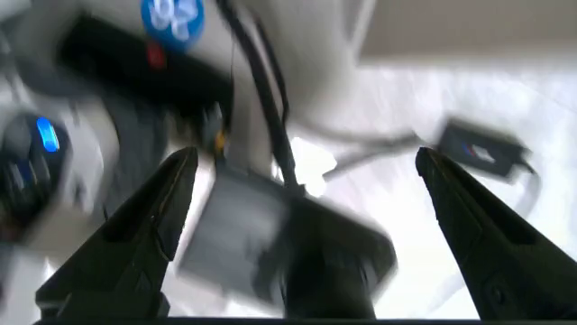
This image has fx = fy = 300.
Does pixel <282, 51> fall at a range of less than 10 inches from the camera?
No
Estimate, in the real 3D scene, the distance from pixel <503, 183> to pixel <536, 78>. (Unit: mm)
260 millimetres
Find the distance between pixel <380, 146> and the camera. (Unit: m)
0.734 metres
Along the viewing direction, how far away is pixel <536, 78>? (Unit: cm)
67.9 centimetres
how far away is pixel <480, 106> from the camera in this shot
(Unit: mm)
701 millimetres
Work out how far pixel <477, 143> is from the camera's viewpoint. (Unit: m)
0.700 metres
